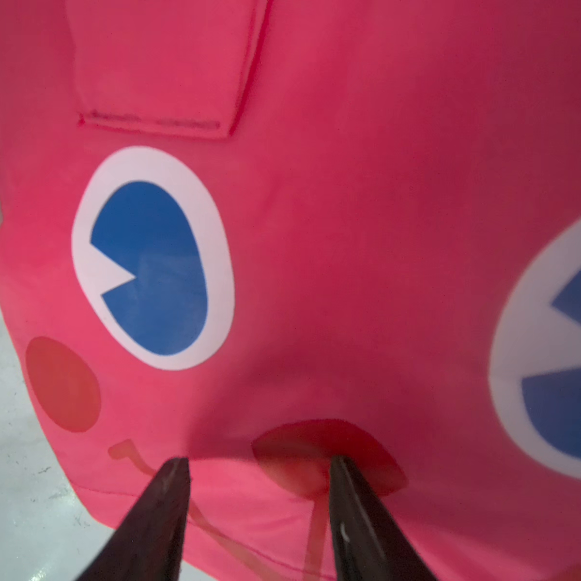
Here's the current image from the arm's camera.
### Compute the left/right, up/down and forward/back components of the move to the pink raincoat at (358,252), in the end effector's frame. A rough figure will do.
You'd move 0.02 meters right, 0.06 meters up and 0.01 meters forward.

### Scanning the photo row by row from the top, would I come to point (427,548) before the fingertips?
No.

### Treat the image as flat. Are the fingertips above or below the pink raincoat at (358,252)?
The fingertips appear below the pink raincoat at (358,252) in the image.

